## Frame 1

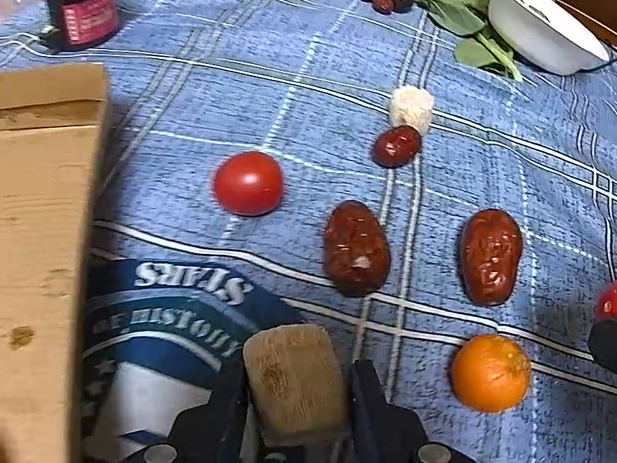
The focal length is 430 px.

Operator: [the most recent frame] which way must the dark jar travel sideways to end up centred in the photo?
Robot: right
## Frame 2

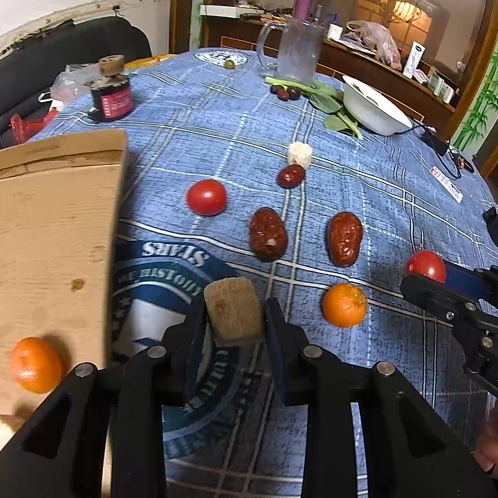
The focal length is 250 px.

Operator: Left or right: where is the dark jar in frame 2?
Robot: left
